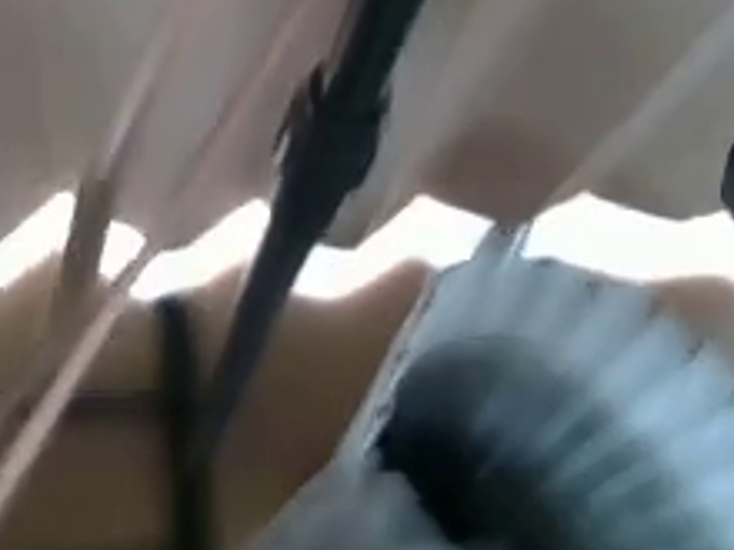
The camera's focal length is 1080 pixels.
Q: Please compare the point at (211, 11) and the point at (51, 528) and say which is nearer to the camera.
A: the point at (211, 11)
Q: Please compute the straight-line distance between the point at (51, 528) and the point at (542, 291).
A: 20.4 inches
Q: Which sits further from the lens, the point at (61, 235) or the point at (542, 291)?
A: the point at (61, 235)
Q: What's the camera depth reading for the point at (95, 251)?
A: 41.7 inches
Q: Please report the distance between the lens and the point at (642, 178).
A: 46.6 inches
Q: Is the point at (148, 525) less than 52 inches away from where the picture was taken? (Y/N)
A: Y
Q: Taking depth into account, what's the distance between the point at (61, 235) and the point at (148, 525)?
A: 11.7 inches
Q: Say how far the point at (211, 11) is from the point at (642, 178).
A: 22.6 inches
